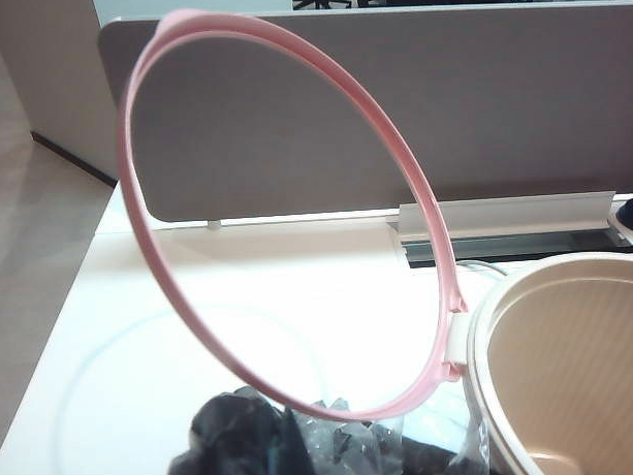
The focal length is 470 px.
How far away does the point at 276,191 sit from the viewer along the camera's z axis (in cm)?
78.6

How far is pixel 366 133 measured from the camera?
73.3 cm

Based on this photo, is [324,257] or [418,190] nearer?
[418,190]

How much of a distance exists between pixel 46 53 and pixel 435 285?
205.7cm

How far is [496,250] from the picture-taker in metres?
0.783

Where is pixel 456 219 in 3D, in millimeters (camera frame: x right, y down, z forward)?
(243, -31, 810)

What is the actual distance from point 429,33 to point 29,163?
8.435ft

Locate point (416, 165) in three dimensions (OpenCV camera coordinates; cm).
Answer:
(8.2, -5.9, 38.3)

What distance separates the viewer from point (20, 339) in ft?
5.316

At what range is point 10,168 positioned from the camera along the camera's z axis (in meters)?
2.527

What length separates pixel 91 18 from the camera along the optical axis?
5.557 feet

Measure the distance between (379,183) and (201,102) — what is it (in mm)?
315

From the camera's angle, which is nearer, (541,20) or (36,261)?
(541,20)

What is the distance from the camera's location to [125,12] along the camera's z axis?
175.5 centimetres

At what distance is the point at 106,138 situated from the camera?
212.1 cm

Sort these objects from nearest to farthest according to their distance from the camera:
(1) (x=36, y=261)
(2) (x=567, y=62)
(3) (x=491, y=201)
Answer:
(2) (x=567, y=62) → (3) (x=491, y=201) → (1) (x=36, y=261)

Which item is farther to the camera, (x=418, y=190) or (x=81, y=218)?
(x=81, y=218)

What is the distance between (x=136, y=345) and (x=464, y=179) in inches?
22.86

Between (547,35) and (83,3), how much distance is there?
64.16 inches

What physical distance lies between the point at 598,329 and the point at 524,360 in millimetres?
66

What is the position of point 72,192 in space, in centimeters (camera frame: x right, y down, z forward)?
(-120.2, -22.2, 233.1)

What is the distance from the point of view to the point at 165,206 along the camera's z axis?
78.2cm

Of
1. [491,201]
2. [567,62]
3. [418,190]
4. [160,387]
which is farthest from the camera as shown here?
[491,201]
